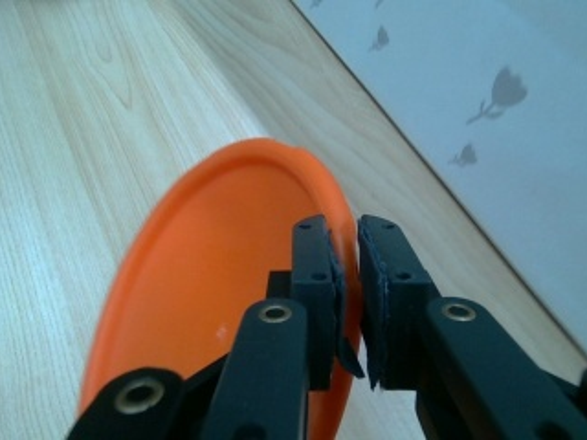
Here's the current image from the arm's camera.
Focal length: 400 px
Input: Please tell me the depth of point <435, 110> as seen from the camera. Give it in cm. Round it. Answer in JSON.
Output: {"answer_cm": 23}
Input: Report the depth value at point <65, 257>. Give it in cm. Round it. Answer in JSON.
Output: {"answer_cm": 21}
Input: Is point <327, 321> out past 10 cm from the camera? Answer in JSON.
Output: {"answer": false}
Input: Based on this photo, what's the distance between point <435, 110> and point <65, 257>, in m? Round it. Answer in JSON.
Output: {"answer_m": 0.22}
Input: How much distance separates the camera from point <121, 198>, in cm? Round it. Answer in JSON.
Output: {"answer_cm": 23}
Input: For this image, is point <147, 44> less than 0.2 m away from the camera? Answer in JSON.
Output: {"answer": false}
